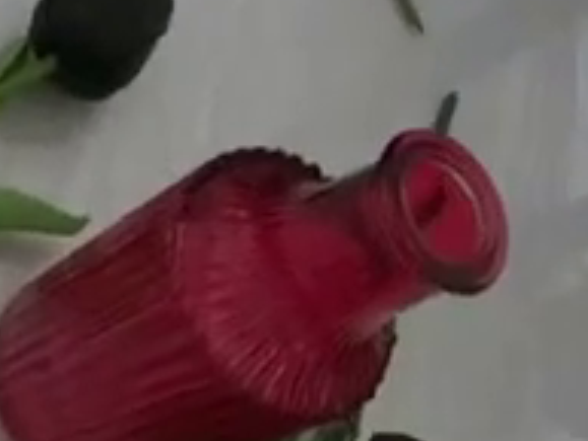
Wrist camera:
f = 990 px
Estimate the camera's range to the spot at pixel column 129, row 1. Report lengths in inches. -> Approx. 11.0 inches
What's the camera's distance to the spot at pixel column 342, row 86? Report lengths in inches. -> Approx. 15.0 inches
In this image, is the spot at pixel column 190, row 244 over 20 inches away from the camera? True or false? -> False
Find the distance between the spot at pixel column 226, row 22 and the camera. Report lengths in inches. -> Approx. 13.9 inches
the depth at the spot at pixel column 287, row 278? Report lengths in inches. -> Approx. 7.4 inches
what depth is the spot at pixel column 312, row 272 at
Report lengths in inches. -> Approx. 7.3 inches
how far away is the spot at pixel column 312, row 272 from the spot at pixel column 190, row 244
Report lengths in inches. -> Approx. 0.9 inches
